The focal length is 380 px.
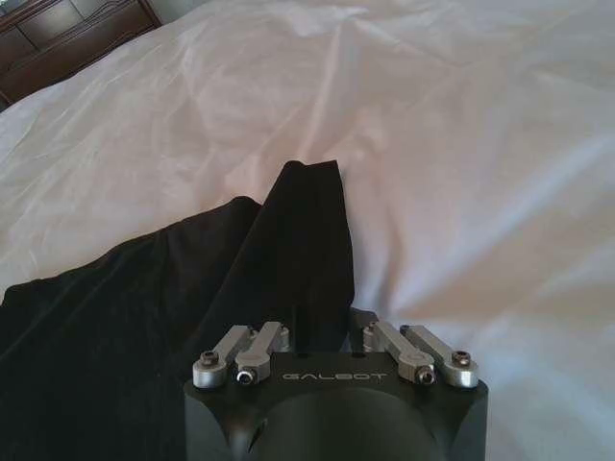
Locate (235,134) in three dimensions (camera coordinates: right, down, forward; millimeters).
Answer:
(-76, -112, 427)

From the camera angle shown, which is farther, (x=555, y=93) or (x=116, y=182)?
(x=116, y=182)

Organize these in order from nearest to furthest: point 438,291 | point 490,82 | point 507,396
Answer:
point 507,396 < point 438,291 < point 490,82

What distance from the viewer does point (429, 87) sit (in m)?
0.328

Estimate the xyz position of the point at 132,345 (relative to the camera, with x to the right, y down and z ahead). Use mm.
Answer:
(-120, 78, 263)

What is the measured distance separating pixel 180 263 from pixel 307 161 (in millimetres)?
134

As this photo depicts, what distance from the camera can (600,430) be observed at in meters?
0.133

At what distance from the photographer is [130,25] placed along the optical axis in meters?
2.457

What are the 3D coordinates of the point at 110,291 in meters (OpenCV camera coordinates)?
(-0.157, 0.047, 0.306)

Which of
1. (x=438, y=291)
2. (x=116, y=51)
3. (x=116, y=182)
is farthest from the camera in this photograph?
(x=116, y=51)

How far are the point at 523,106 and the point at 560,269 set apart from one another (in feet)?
0.448

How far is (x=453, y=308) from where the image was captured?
0.183 m

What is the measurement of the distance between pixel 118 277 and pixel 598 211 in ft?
1.081

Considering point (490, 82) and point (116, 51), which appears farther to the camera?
point (116, 51)

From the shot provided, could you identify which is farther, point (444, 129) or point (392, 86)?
point (392, 86)

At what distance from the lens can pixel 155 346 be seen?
255mm

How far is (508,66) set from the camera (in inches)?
11.69

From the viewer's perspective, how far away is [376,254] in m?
0.223

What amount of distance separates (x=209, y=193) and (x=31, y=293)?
18.7 centimetres

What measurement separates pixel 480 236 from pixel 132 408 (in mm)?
228

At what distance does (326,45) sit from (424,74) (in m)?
0.190

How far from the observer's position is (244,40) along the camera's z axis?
62.3 centimetres

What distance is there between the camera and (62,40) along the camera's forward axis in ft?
7.829
